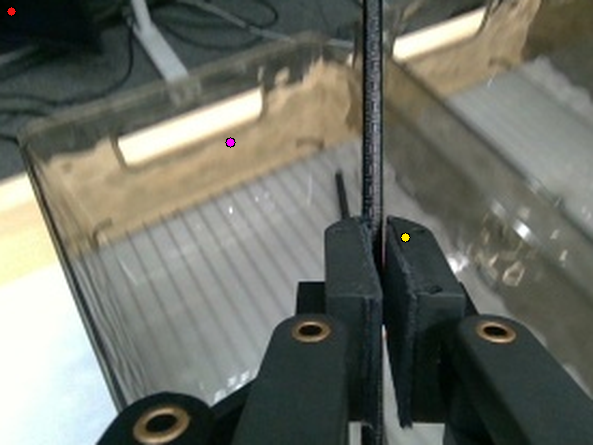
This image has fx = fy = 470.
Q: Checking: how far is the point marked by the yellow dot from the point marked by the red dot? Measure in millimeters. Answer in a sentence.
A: The point marked by the yellow dot and the point marked by the red dot are 1505 mm apart.
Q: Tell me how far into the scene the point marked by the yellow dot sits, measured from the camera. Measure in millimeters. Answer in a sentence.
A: Looking through the camera, the point marked by the yellow dot is about 96 mm away.
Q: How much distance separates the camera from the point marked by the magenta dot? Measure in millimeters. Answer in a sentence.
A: In this image, the depth of the point marked by the magenta dot is roughly 280 mm.
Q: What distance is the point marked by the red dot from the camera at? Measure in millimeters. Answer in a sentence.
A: Measured from the camera, the point marked by the red dot is 1272 mm away.
